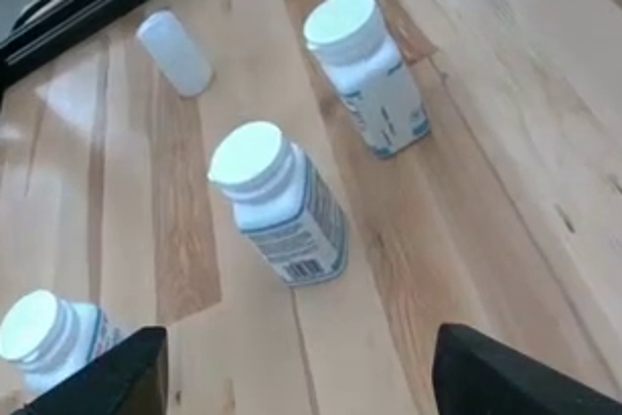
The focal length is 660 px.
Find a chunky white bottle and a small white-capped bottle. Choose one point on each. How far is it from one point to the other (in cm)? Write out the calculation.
Chunky white bottle: at (345, 33), depth ≈ 33.2 cm
Small white-capped bottle: at (57, 333), depth ≈ 32.4 cm
Difference across the image ≈ 20.8 cm
Depth difference = 33.2 - 32.4 = 0.8 cm
Total distance = √(difference across the image² + depth difference²) = √(20.8² + 0.8²) = 20.8 cm
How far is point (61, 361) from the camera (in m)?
0.327
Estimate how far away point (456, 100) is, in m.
0.386
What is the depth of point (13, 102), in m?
0.712
